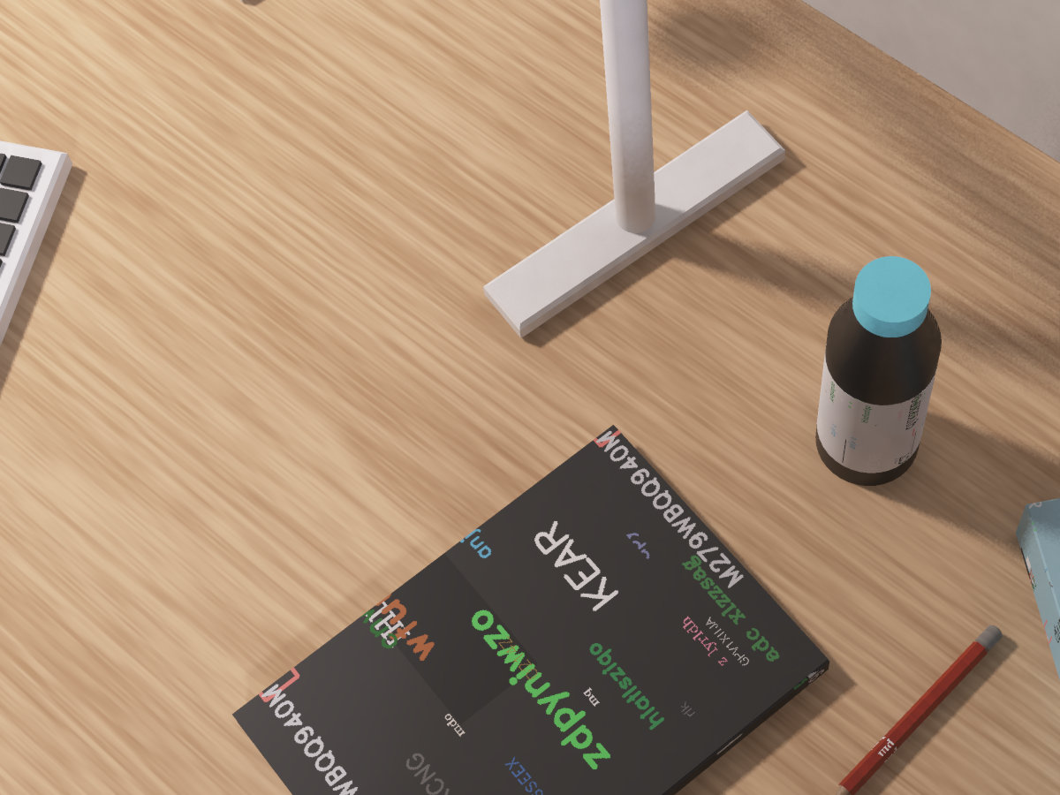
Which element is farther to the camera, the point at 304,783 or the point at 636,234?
the point at 636,234

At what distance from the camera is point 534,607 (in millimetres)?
925

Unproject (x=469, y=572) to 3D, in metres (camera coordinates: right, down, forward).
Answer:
(-0.027, 0.078, 0.934)

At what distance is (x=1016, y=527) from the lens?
3.074 ft

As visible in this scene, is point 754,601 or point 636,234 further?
point 636,234

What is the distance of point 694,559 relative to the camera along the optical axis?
0.929m

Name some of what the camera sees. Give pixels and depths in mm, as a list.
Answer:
- bottle (878, 374): 855 mm

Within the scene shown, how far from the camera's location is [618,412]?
97.6 centimetres

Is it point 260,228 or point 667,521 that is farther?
point 260,228

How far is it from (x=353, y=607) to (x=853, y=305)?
0.880ft

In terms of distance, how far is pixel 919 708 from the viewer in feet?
2.943

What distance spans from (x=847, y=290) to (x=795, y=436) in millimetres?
81

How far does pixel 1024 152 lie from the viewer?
102.0cm

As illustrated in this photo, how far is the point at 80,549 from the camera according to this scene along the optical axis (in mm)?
966

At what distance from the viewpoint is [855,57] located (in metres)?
1.051

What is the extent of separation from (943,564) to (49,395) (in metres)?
0.427

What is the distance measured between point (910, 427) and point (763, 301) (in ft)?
0.399

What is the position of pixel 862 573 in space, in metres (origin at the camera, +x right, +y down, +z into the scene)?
(0.148, 0.079, 0.933)
